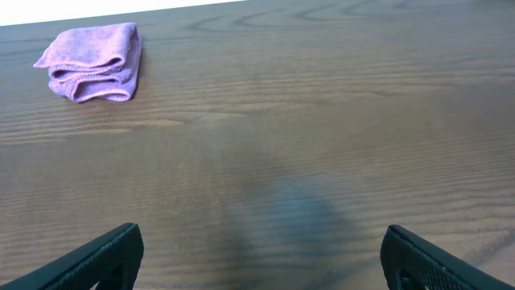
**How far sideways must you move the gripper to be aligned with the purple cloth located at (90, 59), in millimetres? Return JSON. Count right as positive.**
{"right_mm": -215}

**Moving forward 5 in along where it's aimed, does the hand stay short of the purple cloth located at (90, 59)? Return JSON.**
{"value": true}

